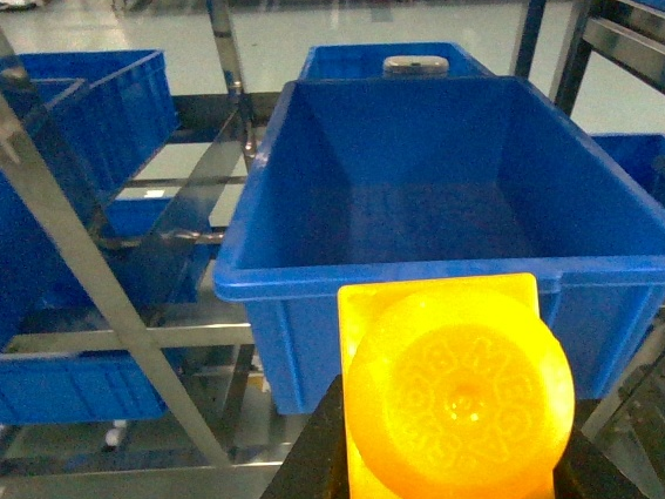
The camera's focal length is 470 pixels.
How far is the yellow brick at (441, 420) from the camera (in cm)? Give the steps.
True size ≈ 3.2 cm
Endpoints: (345, 426), (573, 414)
Size in pixels = √((573 − 345)² + (426 − 414)²) = 228 px
Distance from the camera = focal length × true size ÷ size in pixels = 470 × 3.2 ÷ 228 = 6.6 cm
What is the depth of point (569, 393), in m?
0.065
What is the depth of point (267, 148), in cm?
49.7
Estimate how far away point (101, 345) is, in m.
0.557
